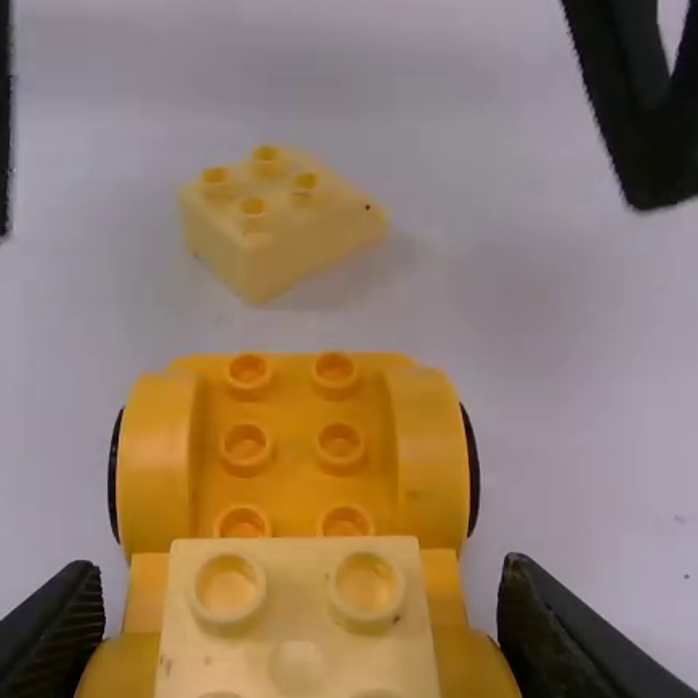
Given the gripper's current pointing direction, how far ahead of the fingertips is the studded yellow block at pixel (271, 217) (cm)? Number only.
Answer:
8.5
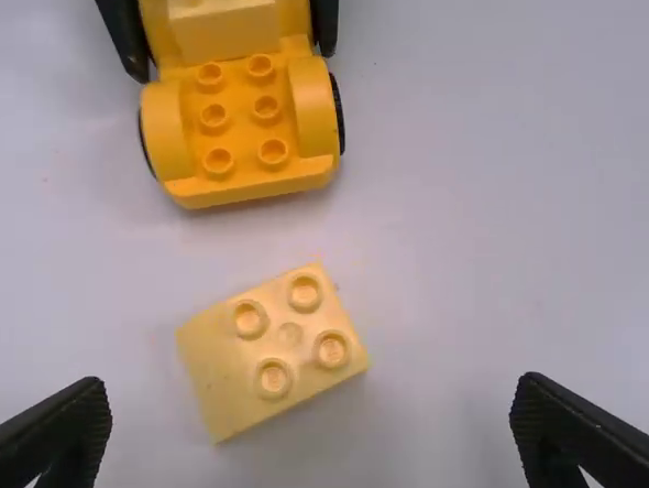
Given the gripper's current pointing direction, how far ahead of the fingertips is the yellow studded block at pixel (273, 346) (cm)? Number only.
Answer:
1.9
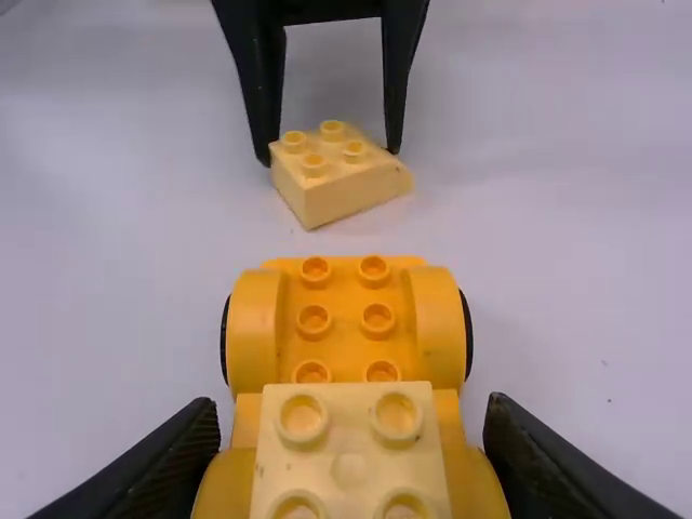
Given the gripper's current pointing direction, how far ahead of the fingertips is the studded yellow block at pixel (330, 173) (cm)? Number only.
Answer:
8.1
